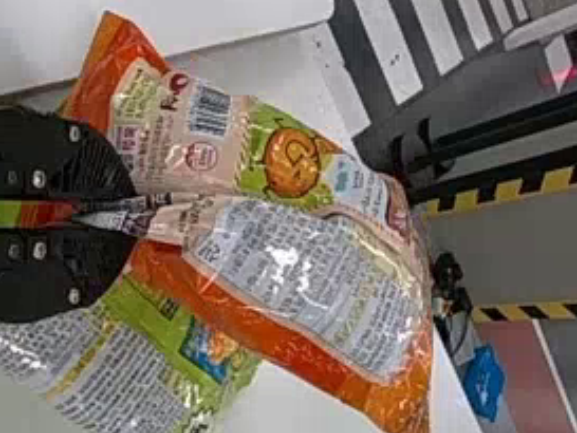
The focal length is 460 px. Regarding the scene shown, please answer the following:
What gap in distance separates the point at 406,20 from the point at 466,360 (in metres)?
1.797

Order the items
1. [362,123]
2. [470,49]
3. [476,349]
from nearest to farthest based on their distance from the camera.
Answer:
[362,123], [476,349], [470,49]

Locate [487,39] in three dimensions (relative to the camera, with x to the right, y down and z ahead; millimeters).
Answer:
(1519, -1365, 3539)

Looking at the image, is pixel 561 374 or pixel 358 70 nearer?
pixel 358 70

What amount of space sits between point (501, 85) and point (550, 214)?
2.036 m

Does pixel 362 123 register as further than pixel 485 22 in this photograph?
No

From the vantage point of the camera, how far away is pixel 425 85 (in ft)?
8.279

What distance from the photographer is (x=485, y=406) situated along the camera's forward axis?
2.329m

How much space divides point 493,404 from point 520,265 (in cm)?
75.8

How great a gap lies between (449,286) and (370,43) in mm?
1202

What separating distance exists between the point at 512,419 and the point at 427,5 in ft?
8.047

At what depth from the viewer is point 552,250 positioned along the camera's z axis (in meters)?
2.047

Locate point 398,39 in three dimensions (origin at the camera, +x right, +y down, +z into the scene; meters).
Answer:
(0.565, -0.920, 2.376)

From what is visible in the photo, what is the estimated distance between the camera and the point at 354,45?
2.030 metres

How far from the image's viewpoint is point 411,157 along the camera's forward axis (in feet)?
7.130

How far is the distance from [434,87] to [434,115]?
0.187 m

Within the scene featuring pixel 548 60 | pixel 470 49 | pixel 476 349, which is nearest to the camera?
pixel 476 349

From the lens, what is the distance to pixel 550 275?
210.8cm

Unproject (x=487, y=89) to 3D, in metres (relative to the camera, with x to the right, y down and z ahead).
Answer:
(1.426, -0.916, 3.330)

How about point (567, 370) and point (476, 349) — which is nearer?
point (476, 349)

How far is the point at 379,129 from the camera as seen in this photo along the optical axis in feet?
6.738

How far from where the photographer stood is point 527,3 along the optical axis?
4.836 metres

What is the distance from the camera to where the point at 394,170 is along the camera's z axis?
6.847 ft
